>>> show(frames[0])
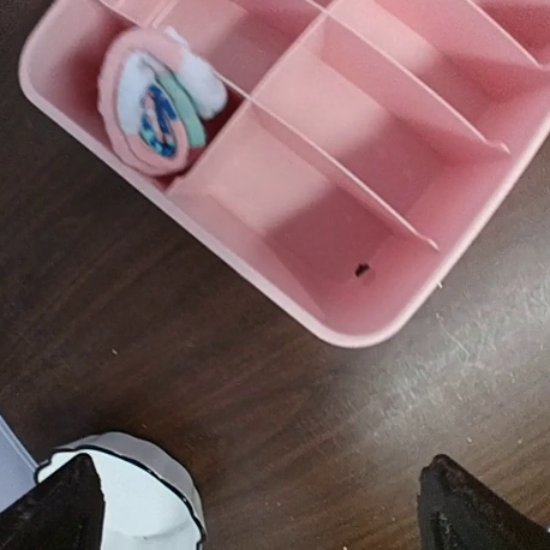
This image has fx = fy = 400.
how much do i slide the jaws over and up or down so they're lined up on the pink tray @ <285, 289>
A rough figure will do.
0.01 m to the right, then 0.00 m up
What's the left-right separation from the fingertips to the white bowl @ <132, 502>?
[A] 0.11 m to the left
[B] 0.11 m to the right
A
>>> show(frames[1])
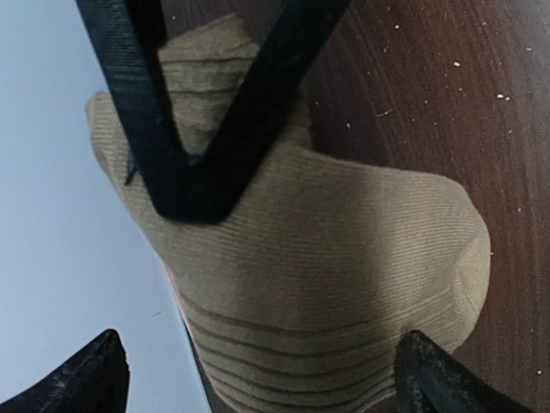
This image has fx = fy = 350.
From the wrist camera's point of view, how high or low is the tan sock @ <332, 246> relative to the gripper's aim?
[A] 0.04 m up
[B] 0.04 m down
A
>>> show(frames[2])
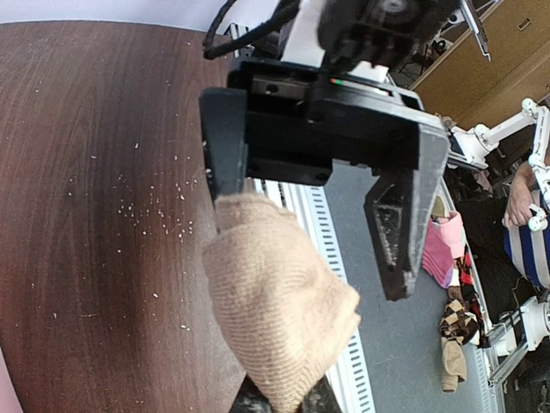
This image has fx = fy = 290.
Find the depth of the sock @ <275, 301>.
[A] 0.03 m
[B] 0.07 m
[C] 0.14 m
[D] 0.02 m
B
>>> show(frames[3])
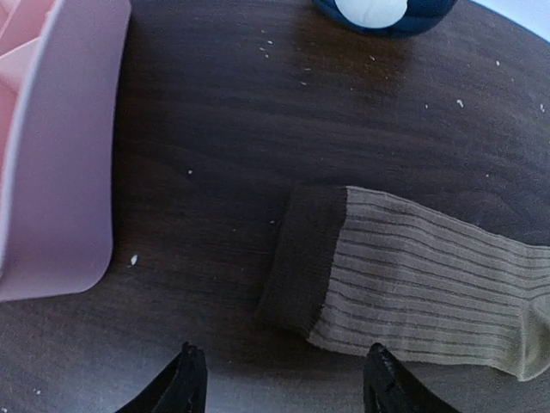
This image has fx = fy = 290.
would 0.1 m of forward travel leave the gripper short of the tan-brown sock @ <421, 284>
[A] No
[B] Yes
A
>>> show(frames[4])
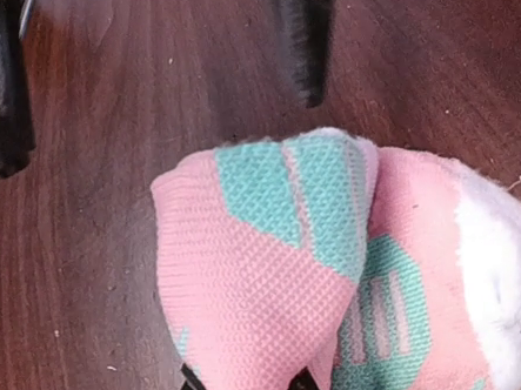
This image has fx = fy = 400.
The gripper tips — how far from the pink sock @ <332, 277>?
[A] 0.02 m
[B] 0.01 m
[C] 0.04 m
C
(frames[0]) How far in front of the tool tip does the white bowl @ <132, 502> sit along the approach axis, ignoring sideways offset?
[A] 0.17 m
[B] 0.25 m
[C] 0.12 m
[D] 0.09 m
C
